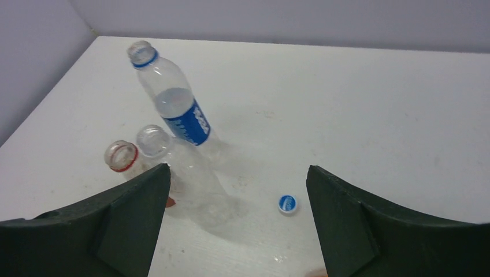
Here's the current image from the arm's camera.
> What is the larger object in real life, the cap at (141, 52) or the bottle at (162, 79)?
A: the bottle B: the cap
A
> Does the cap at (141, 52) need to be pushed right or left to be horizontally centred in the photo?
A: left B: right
B
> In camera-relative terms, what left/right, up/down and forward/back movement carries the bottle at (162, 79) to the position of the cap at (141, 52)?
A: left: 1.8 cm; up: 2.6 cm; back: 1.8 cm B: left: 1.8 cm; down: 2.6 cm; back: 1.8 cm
A
